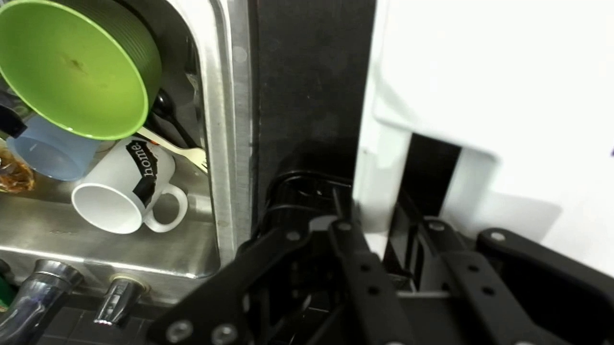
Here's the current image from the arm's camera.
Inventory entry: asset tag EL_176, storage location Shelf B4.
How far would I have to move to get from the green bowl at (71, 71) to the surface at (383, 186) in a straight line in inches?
14.5 in or so.
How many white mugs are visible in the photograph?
One white mug.
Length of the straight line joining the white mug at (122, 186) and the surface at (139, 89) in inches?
Best guess: 4.7 in.
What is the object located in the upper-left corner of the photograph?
The object in the upper-left corner is a green bowl.
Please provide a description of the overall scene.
The photograph shows a metal sink on the left containing a green bowl, a white mug, a translucent bluish cup and some utensils. A dark surface lies beside the sink, and a large white object occupies the right side. Black mechanical gripper parts extend across the bottom of the view.
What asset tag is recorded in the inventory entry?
The recorded asset tag is EL_176.
